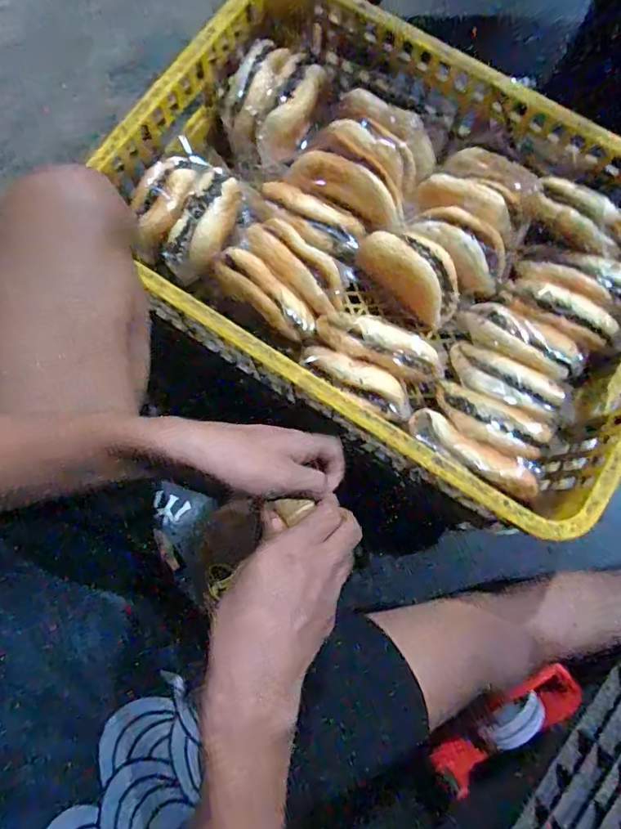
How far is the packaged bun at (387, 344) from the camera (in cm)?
56.9
